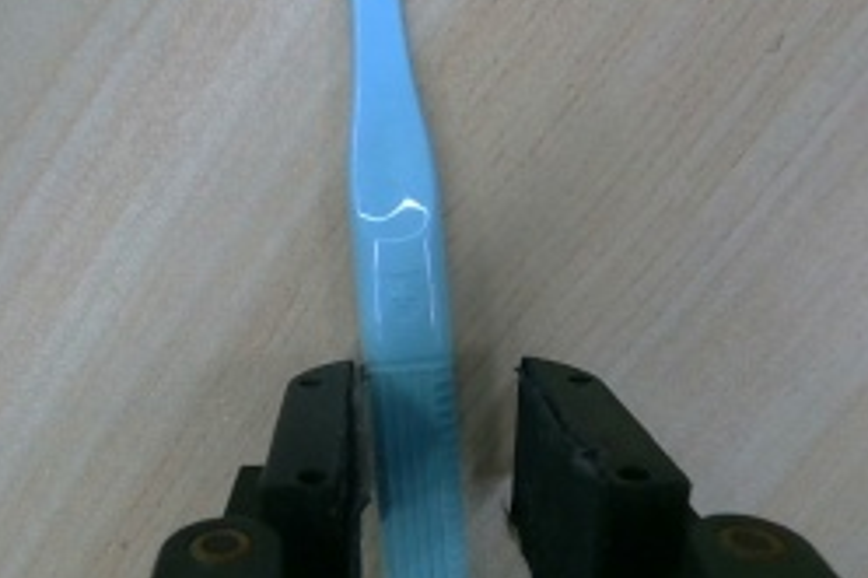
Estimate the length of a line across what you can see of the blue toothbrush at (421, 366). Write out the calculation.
Physical size: about 1.2 cm
Edge pixels: (366, 372), (454, 364)
Size in the image = sqrt((454 - 366)^2 + (372 - 364)^2) = 88 px
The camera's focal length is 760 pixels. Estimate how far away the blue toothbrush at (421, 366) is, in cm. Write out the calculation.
Depth = focal length * physical size / size in the image = 760 * 1.2 / 88 = 10.4 cm
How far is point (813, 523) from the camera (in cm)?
11.8
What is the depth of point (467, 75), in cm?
10.3
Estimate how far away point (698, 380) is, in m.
0.113
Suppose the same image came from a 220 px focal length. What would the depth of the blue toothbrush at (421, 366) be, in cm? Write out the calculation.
Depth = focal length * physical size / size in the image = 220 * 1.2 / 88 = 3.0 cm
